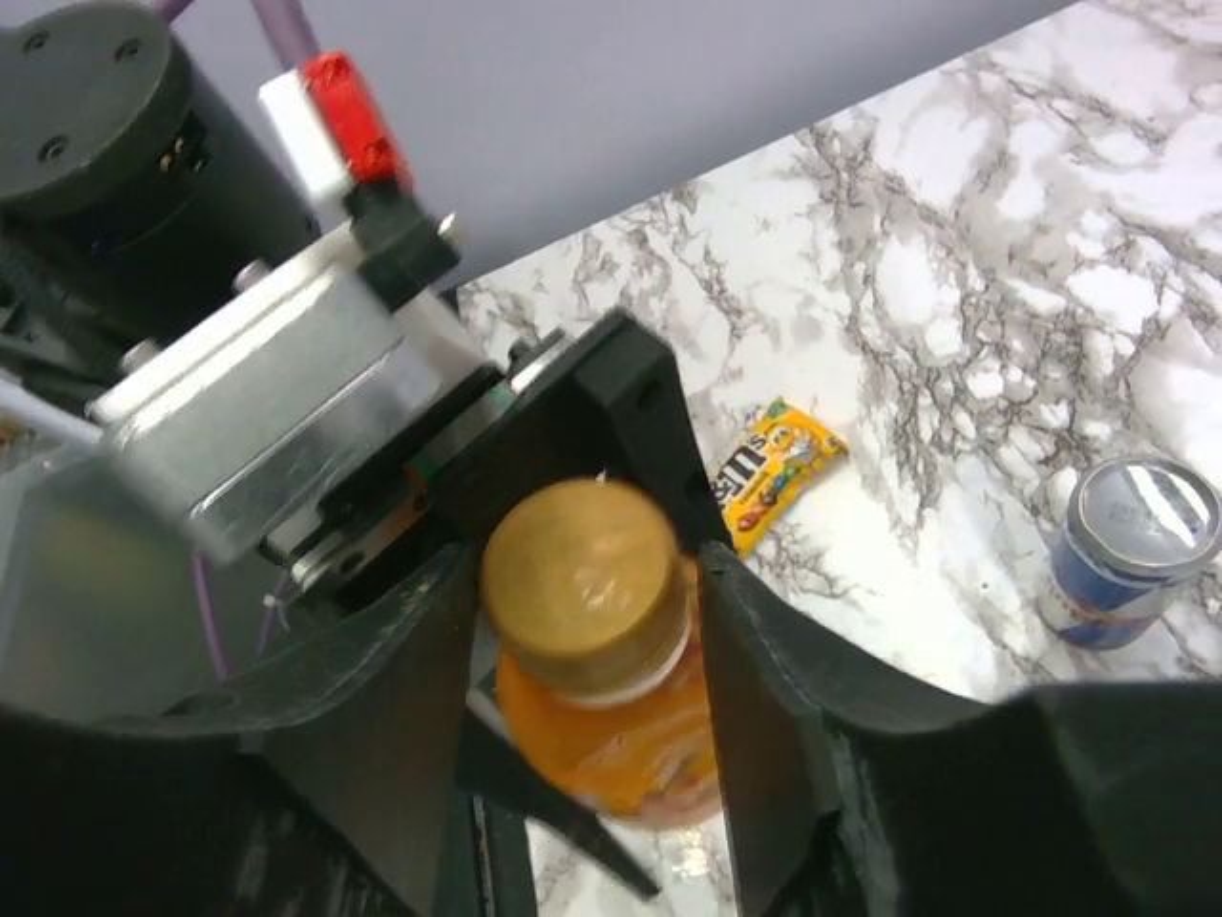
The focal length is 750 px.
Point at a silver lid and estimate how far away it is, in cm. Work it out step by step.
Pixel: (1142, 514)
Edges: (1144, 457), (1144, 575)
Size in the image = 575 − 457 = 118 px
Real size ≈ 4.8 cm
Depth = focal length × real size / size in the image = 750 × 4.8 / 118 = 30.5 cm
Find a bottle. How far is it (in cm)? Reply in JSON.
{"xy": [587, 583], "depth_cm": 13.8}
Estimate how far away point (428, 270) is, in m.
0.114
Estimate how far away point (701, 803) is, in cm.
19.4
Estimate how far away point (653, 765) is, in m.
0.167
